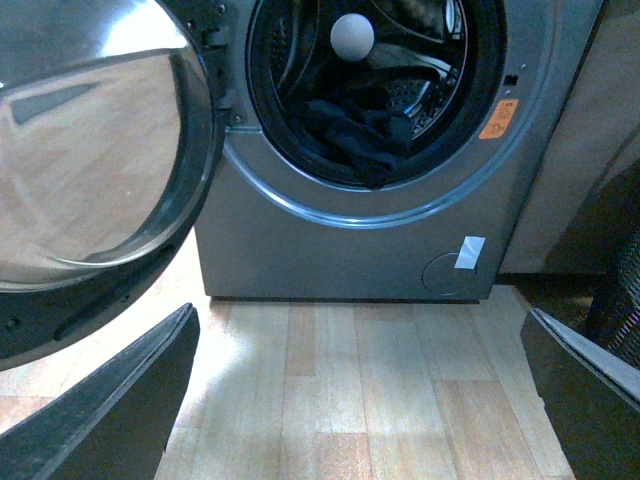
i need the depth for the clothes
=> 68.4 cm
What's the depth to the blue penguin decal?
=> Blue penguin decal not found
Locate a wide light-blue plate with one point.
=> Wide light-blue plate not visible
Estimate depth: the point at [520, 215].
=> 76.6 cm
What's the depth to the point at [253, 124]?
=> 65.3 cm
